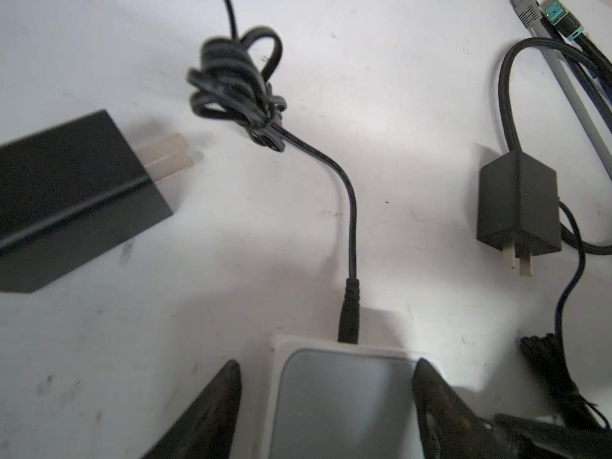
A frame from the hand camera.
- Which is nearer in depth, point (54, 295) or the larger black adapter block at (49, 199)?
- The larger black adapter block at (49, 199), I think.
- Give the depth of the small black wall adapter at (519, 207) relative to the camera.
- The small black wall adapter at (519, 207) sits about 13 centimeters away.
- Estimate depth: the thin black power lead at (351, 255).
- Maybe 12 centimeters.
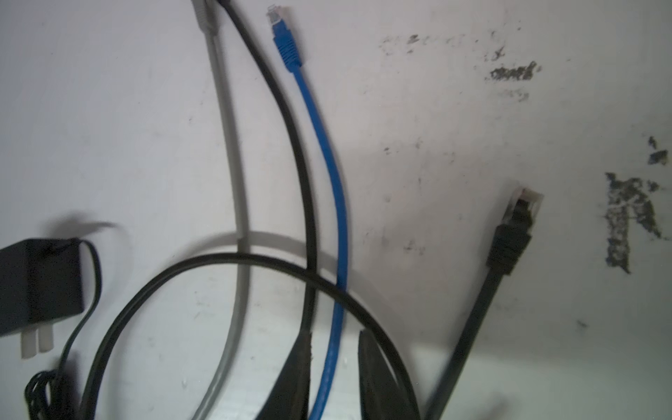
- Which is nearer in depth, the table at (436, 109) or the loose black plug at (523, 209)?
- The loose black plug, I think.
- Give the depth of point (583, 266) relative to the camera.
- Point (583, 266) sits about 12 centimeters away.
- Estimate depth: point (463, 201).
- Maybe 13 centimeters.
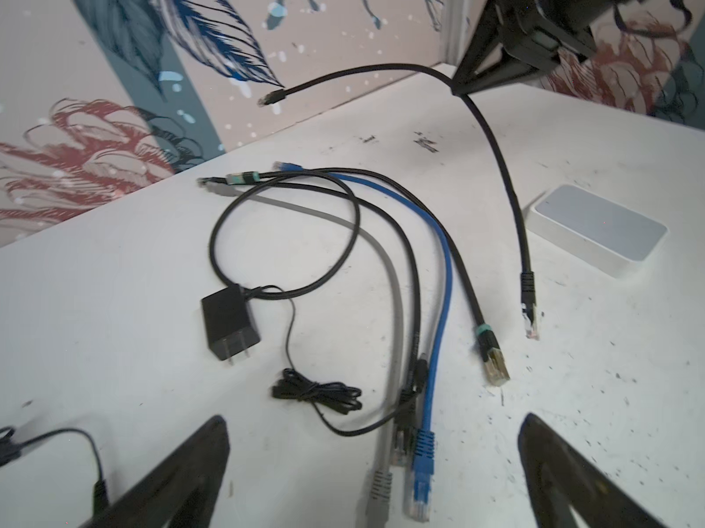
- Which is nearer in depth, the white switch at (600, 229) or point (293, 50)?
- The white switch at (600, 229), I think.
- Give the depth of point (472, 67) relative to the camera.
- Point (472, 67) sits about 26 centimeters away.
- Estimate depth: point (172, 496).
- Maybe 7 centimeters.
